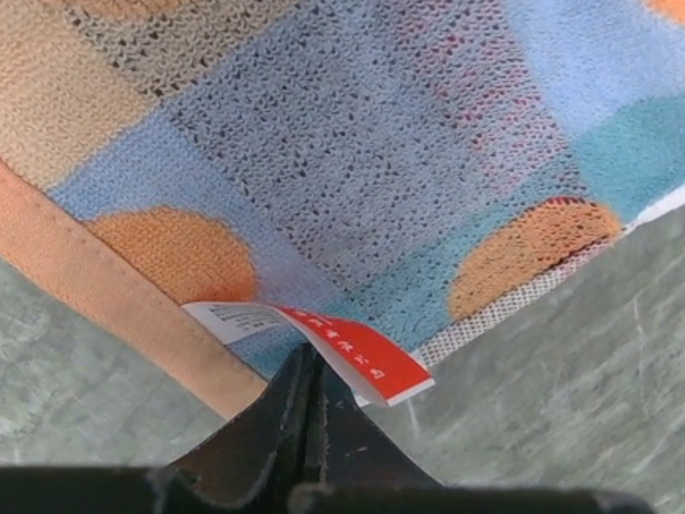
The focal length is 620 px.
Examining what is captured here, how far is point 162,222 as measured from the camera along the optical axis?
0.409 ft

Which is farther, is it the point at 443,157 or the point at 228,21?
the point at 443,157

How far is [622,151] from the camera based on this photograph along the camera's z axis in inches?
5.63

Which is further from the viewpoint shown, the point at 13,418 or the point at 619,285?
the point at 619,285

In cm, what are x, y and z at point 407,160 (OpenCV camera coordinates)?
(1.4, -2.0, 13.1)

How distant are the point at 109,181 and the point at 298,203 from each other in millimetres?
37

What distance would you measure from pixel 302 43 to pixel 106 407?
9.6 cm

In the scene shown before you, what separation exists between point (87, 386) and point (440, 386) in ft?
0.310

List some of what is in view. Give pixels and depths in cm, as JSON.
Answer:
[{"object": "red-and-white label", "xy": [344, 350], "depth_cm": 12.5}]

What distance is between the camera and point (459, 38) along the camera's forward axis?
0.119 meters

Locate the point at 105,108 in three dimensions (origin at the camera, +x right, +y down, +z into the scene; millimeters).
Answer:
(-42, -26, 110)

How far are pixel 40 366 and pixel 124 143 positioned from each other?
57 millimetres

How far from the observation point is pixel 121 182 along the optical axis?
11.8 cm

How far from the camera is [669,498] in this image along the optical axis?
0.260 meters

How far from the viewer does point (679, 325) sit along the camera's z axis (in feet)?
0.628

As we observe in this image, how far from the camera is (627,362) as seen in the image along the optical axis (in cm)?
19.5

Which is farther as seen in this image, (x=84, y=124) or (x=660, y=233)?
(x=660, y=233)

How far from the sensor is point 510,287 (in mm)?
158
